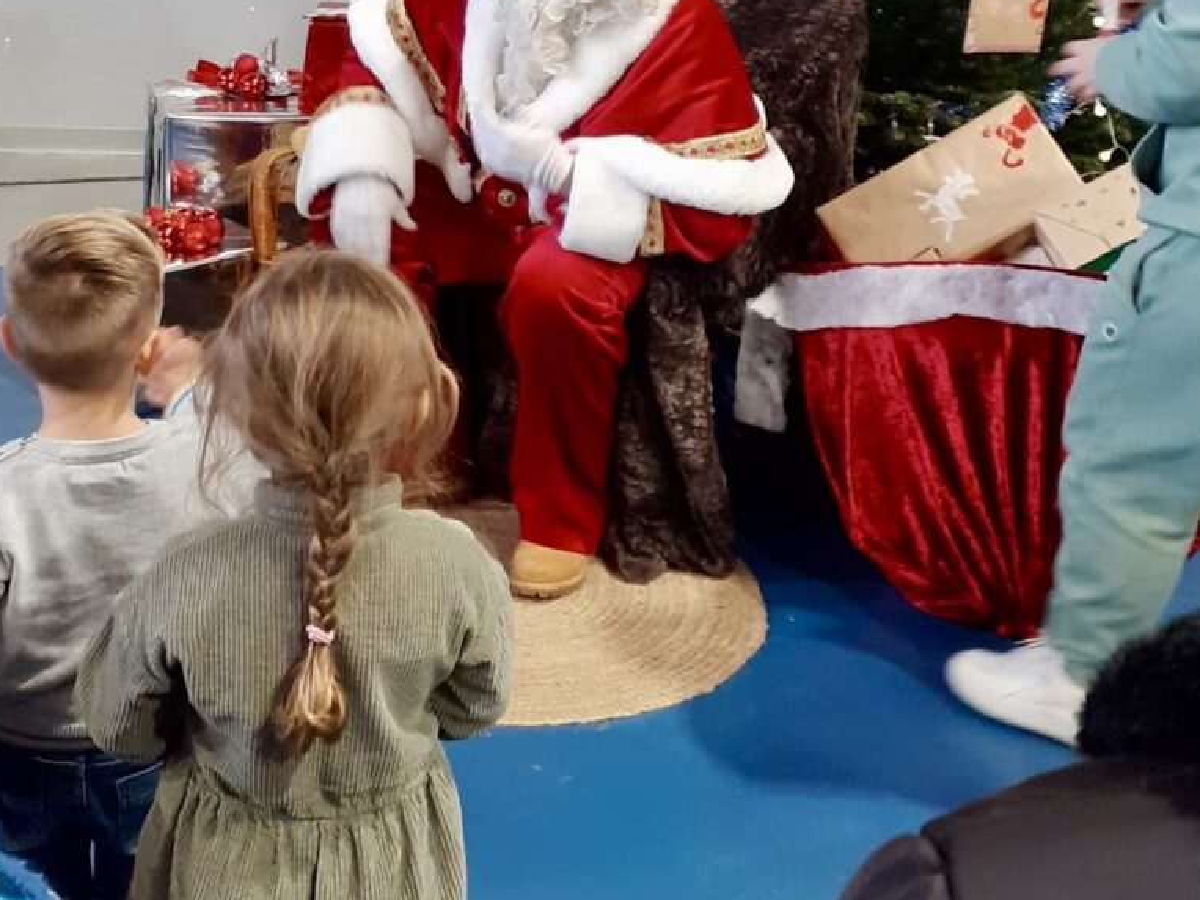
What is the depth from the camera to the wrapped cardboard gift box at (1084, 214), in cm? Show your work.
Edge pixels: (1041, 249), (1140, 191)
Real size parallel to the image plane: about 20.9 cm
Apparent size = sqrt((1140 - 1041)^2 + (249 - 191)^2) = 115 px
Focal length: about 1580 px
Distance = focal length * real size / apparent size = 1580 * 20.9 / 115 = 287.1 cm
